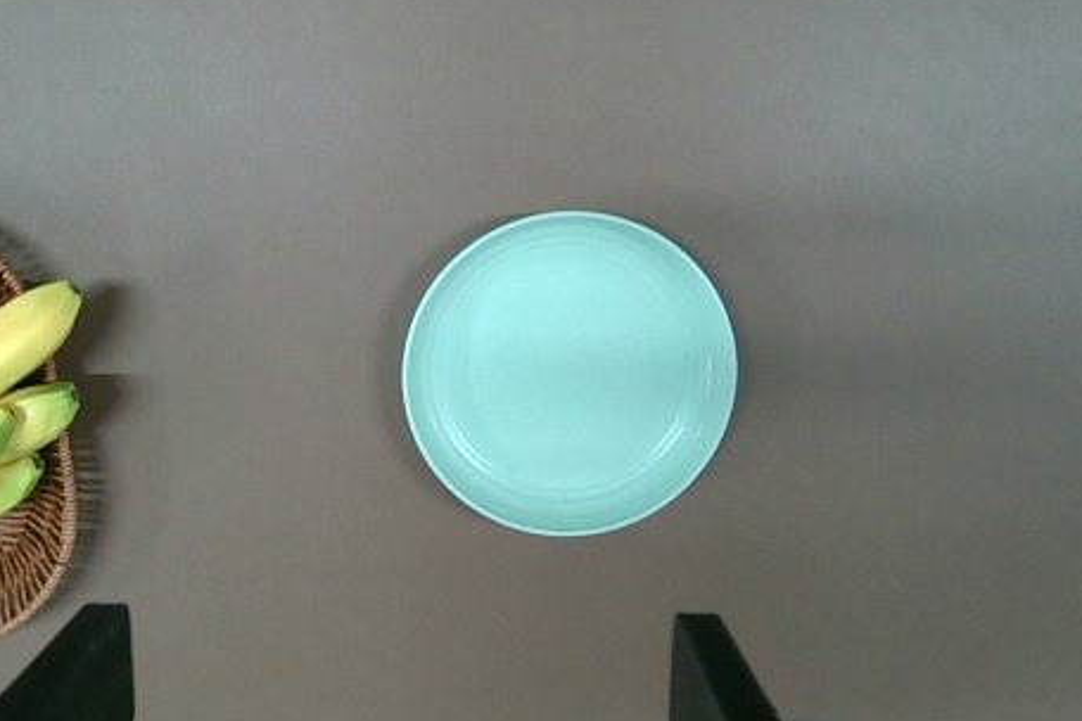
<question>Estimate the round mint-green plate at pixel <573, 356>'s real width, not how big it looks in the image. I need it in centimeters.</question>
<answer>about 20.0 centimeters</answer>
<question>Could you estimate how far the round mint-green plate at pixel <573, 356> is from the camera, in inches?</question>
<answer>about 22.2 inches</answer>
